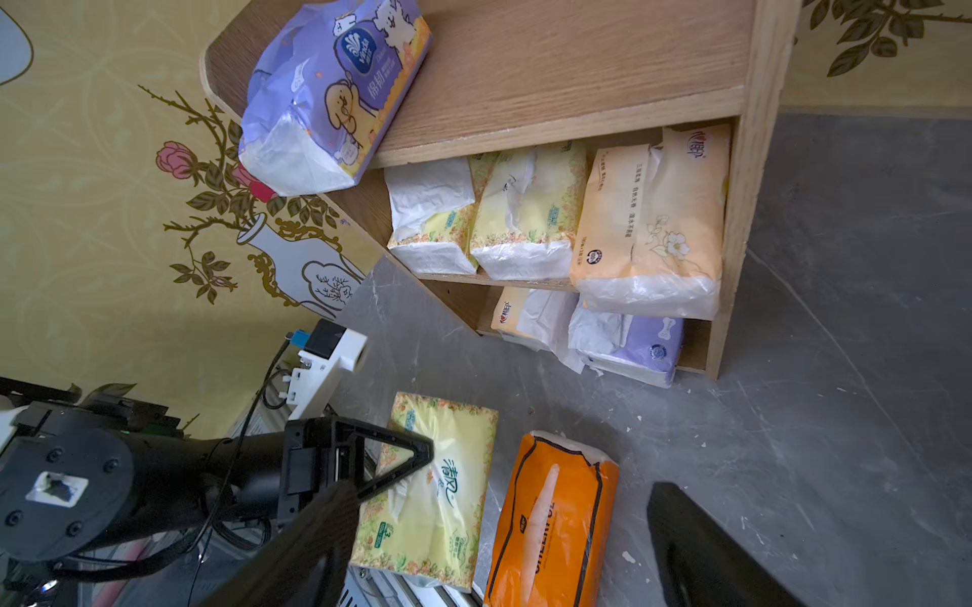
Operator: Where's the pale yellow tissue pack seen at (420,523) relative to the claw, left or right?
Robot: left
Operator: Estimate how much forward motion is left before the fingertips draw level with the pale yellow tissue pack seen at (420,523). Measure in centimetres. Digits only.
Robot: 10.6
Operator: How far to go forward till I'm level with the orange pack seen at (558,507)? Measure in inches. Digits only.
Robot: 5.9
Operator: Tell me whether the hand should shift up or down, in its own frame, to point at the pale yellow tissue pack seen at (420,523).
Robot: down
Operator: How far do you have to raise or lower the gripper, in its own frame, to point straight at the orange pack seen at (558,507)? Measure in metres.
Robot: down: 0.217
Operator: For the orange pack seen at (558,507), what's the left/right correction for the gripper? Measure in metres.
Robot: right: 0.057
